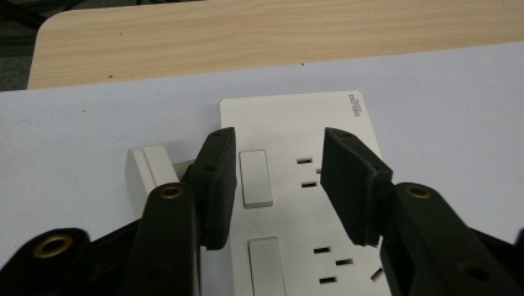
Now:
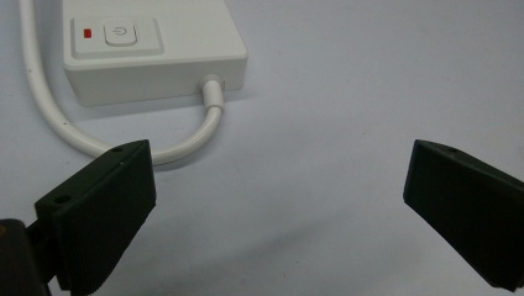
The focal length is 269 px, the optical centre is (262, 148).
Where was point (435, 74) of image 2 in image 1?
out of view
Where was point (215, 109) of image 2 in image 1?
out of view
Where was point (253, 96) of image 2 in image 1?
out of view
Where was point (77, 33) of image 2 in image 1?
out of view
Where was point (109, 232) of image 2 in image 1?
on the gripper
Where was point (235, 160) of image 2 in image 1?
out of view
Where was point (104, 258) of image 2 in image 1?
on the gripper
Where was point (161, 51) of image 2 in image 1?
out of view
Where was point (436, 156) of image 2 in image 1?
on the gripper
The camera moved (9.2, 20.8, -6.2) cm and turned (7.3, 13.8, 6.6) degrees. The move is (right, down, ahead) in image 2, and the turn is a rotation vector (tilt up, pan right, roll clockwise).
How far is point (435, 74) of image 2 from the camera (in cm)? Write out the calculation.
Match in image 1: out of view, so can't triangulate
Estimated depth ≈ 21.5 cm
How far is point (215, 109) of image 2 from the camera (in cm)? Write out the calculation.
Match in image 1: out of view, so can't triangulate
Estimated depth ≈ 13.4 cm
